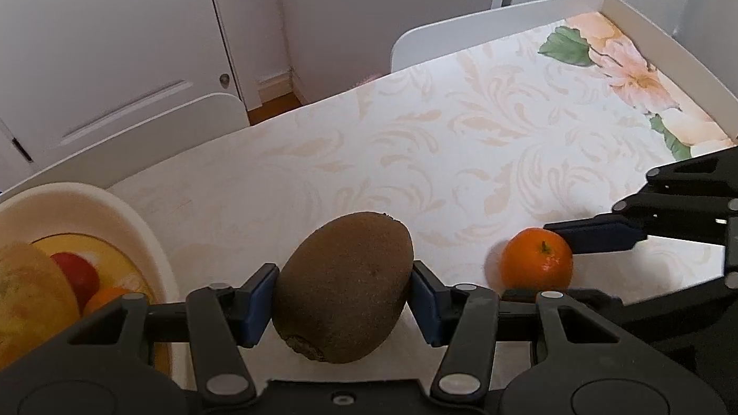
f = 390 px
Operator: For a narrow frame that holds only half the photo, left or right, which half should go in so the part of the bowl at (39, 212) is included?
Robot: left
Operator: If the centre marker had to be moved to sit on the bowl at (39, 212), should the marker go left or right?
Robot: left
